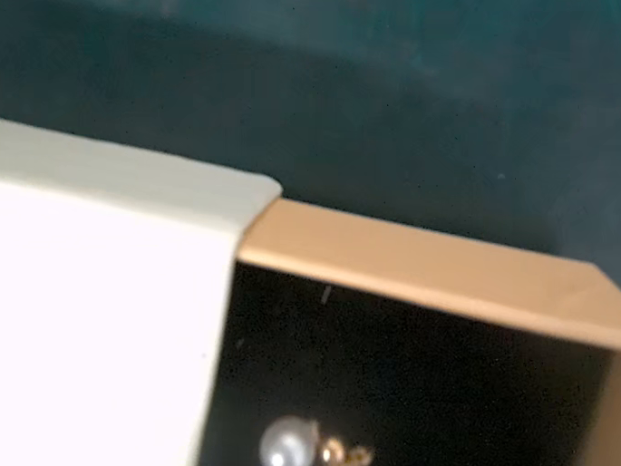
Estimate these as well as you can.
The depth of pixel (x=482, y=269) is 0.114 meters.
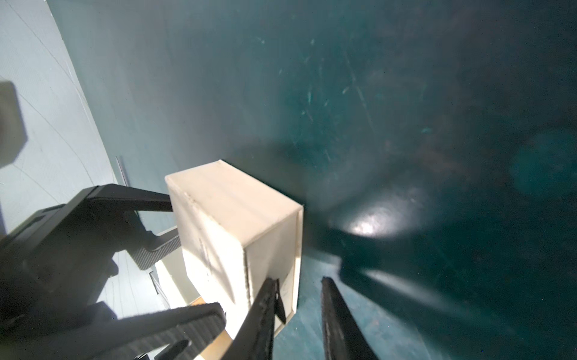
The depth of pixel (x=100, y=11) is 0.239 meters.
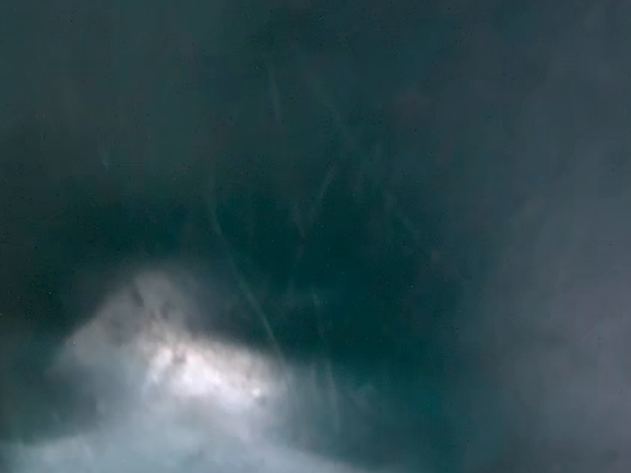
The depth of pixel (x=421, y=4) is 0.078 meters.
